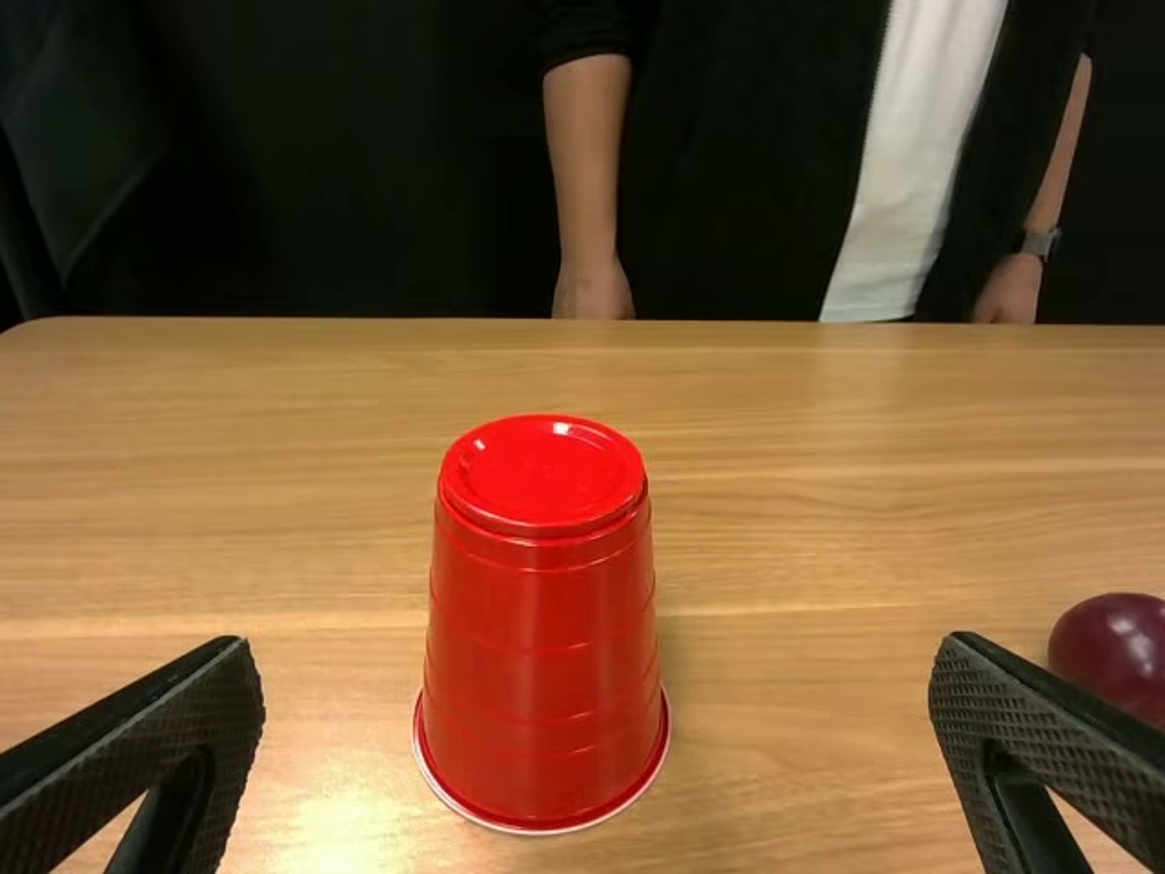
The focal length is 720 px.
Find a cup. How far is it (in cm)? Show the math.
Location: (539, 720)
Edges: (541, 416), (541, 833)
Apparent span = 833 − 416 = 417 px
Physical span ≈ 13.6 cm
Depth = focal length × physical span / apparent span = 720 × 13.6 / 417 = 23.5 cm
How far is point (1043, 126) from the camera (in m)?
0.627
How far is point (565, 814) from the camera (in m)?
0.230
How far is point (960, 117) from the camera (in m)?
0.606
